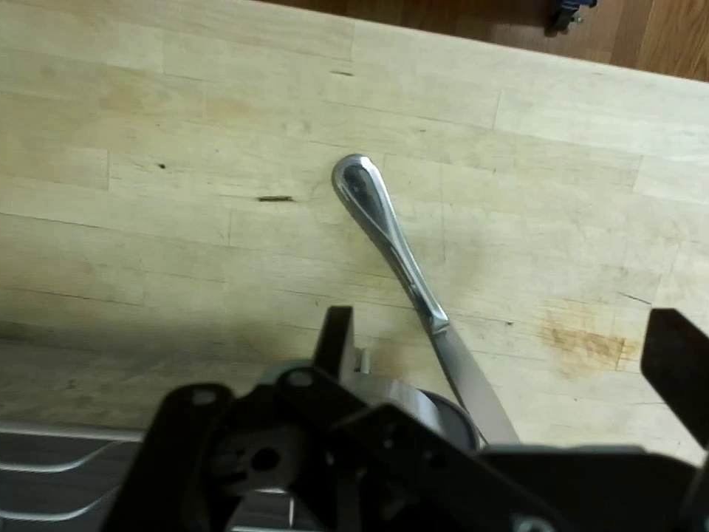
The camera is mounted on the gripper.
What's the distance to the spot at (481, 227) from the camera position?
Approximately 0.324 m
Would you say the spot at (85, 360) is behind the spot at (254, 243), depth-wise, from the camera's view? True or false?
False
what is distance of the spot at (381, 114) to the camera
Approximately 0.308 m
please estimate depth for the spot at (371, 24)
Approximately 0.295 m
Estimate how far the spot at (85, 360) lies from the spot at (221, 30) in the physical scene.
Approximately 0.187 m
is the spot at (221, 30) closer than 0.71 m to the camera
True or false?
True
